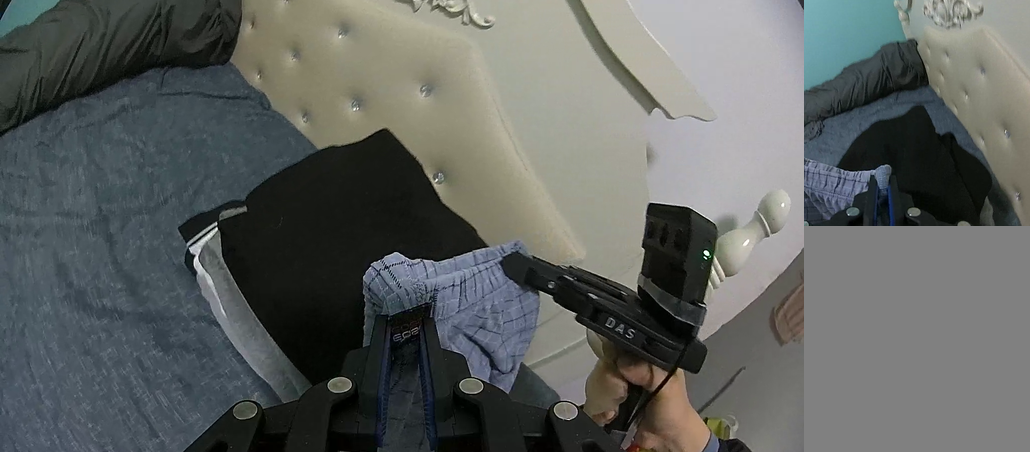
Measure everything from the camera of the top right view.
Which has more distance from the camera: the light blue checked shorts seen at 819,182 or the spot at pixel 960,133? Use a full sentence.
Of the pair the spot at pixel 960,133 and the light blue checked shorts seen at 819,182, the one farther out is the spot at pixel 960,133.
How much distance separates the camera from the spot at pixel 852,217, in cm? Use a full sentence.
Relative to the camera, the spot at pixel 852,217 sits at a depth of 6.2 centimeters.
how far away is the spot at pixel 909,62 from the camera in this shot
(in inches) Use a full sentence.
The depth of the spot at pixel 909,62 is 31.9 inches.
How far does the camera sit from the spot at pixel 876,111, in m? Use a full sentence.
The spot at pixel 876,111 sits 0.830 meters from the camera.
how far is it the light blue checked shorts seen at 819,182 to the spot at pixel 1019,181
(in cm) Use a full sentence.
The real-world distance between the light blue checked shorts seen at 819,182 and the spot at pixel 1019,181 is approximately 33.8 centimeters.
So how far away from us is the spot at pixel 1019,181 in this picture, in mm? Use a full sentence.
From the lens, the spot at pixel 1019,181 is about 258 millimeters away.
